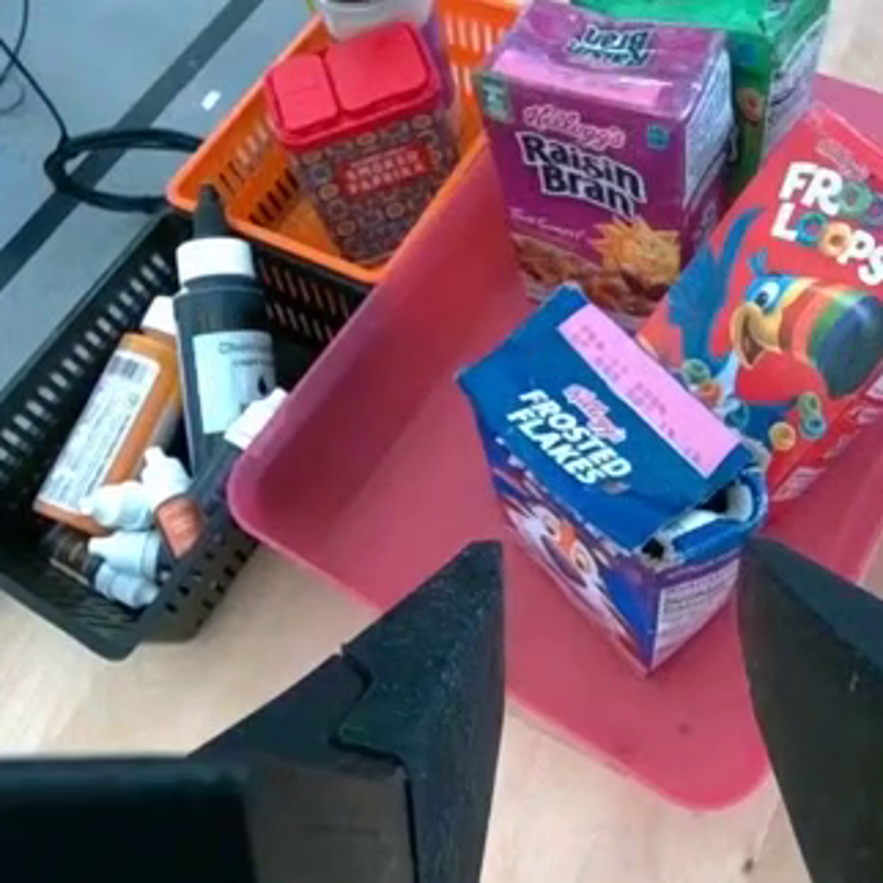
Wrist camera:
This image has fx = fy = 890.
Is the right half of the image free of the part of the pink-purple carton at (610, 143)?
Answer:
no
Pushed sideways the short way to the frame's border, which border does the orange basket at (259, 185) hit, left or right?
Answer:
left
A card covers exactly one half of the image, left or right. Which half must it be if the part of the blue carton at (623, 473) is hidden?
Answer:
right
